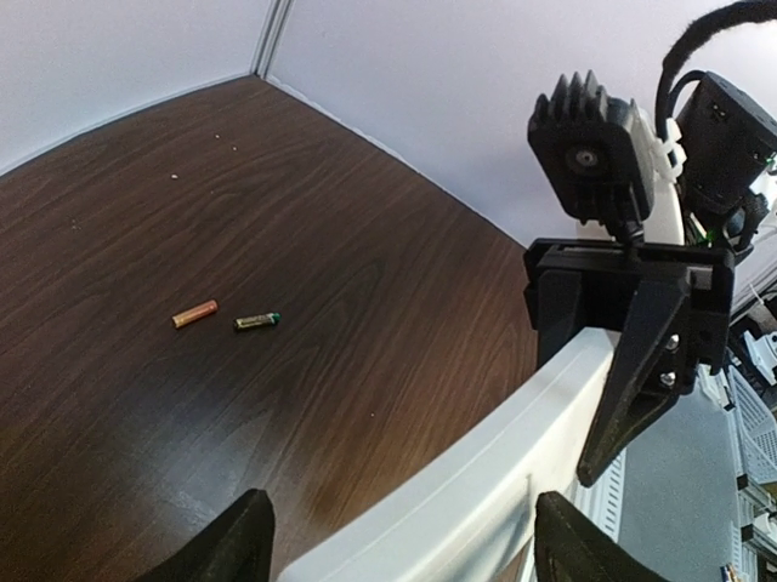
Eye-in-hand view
How far does the gold battery at (265, 320) sit to either side of the jaws? [cm]
Answer:
Left 12.6cm.
How far off is the gold battery at (265, 320) from whoever took this picture? [cm]
Answer:
36.1cm.
If the end effector travels 9cm straight along where it's pointed, does it stop short of the orange battery at (190, 315)? (yes/no)
Answer:
Yes.
How far apart sideways are the gripper tips and the orange battery at (190, 315), and in what direction? [cm]
Answer:
Left 18.6cm.
